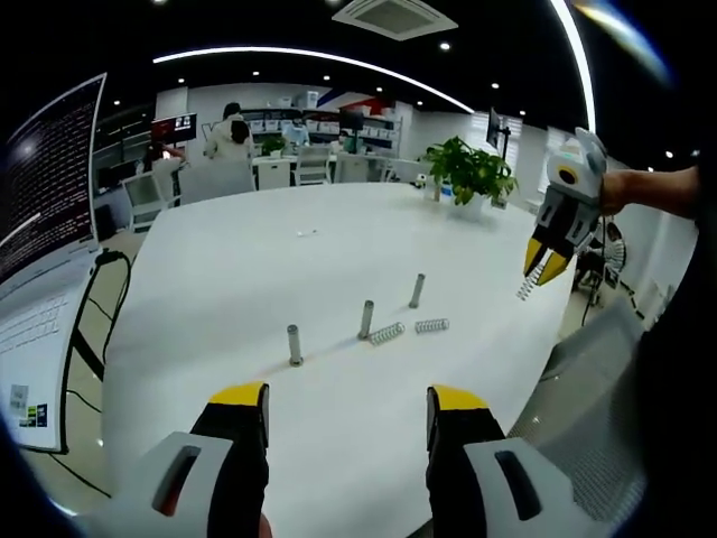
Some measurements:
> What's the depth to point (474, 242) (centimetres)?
Around 66.6 cm.
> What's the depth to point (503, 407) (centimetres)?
Around 21.8 cm.
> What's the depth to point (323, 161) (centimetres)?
Around 293.7 cm.
